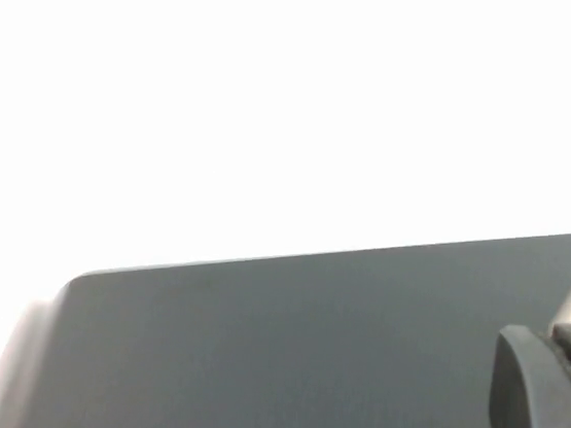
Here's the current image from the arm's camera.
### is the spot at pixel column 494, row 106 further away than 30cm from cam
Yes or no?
yes

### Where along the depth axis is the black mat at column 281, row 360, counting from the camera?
That's 49.8cm.

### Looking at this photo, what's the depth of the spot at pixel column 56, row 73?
About 53.8cm.

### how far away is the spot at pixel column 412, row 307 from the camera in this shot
About 55.0cm.

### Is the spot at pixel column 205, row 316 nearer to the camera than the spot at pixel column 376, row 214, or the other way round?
The spot at pixel column 205, row 316 is nearer the lens.

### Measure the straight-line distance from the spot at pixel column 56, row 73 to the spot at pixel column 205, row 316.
That's roughly 24.5cm.

